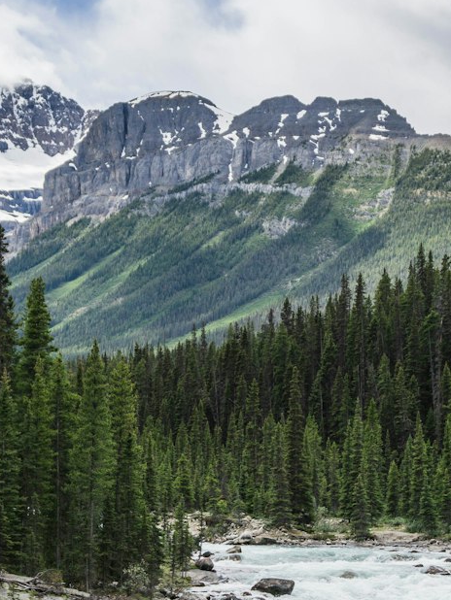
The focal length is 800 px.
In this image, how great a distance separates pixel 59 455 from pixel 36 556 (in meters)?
5.74

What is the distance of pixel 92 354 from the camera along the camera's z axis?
53584 mm

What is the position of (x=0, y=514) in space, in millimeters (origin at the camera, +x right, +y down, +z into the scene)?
(-11484, 11058, 41178)

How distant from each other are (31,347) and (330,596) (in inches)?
1015

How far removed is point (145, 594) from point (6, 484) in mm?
9562

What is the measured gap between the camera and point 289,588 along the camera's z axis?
48.1m

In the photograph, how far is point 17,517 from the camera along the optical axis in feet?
143

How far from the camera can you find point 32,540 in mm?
44824

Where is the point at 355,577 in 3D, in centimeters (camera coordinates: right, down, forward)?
(890, 1908, 5335)

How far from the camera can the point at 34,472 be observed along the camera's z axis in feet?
152

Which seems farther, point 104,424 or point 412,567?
point 412,567

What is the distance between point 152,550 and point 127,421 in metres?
9.19

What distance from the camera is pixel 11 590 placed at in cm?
3144

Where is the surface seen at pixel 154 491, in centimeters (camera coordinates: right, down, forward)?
(-561, 1532, 6301)

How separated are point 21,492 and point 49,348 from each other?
1383 cm

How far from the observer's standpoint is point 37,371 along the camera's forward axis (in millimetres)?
51523

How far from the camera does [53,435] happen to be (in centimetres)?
4691

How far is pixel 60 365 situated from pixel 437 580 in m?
28.2

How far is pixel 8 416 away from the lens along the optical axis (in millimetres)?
45189
